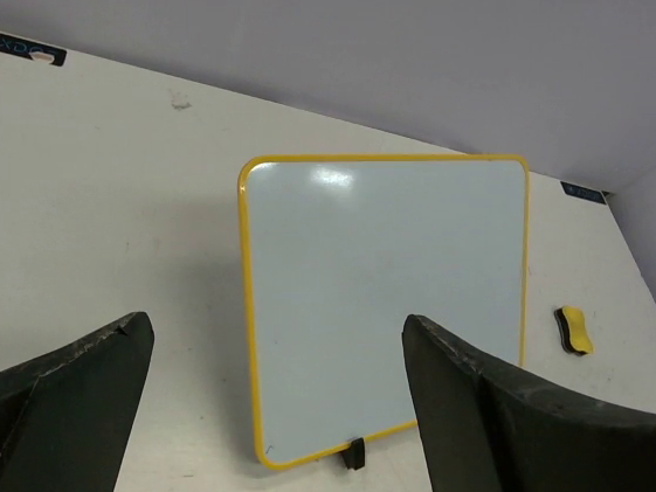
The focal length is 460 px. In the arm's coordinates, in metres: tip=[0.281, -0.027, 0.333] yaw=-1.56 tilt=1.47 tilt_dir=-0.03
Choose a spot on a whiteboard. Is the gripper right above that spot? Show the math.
Whiteboard: at (364, 242)
Spot straight below the gripper: (157, 476)
Gap right in the picture ≈ 0.140 m
Gap up in the picture ≈ 0.190 m
Picture right, in the arm's axes = (cos(yaw), sin(yaw)) = (cos(-1.56), sin(-1.56)) = (0.011, -1.000)
Picture up, in the arm's axes = (-sin(yaw), cos(yaw)) = (1.000, 0.011)
Move = gap right * picture right + gap up * picture up = 0.140 * (0.011, -1.000) + 0.190 * (1.000, 0.011) = (0.192, -0.138) m
Goal = tip + move = (0.281, -0.027) + (0.192, -0.138) = (0.473, -0.165) m
Distance to move = sqrt(0.192^2 + (-0.138)^2) = 0.236 m
Lined up (within 0.02 m)? 0.236 >= 0.02, so no
